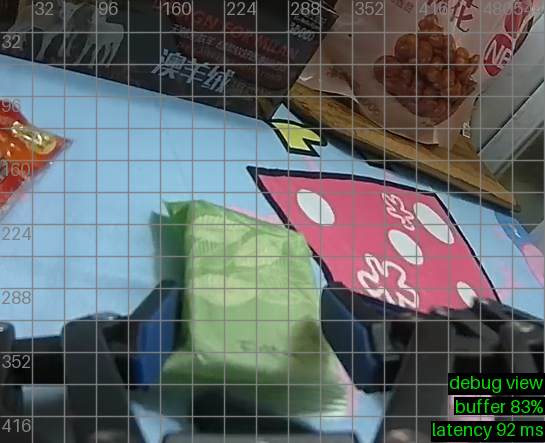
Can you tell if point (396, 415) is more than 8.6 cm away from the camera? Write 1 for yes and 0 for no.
0
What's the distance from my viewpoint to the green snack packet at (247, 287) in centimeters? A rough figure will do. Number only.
15
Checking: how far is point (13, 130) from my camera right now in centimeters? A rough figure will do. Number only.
17
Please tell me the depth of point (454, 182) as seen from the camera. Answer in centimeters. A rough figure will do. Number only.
44
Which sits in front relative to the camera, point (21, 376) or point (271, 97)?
point (21, 376)
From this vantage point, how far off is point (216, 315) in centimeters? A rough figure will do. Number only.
14
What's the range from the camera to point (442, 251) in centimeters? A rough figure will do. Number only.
33
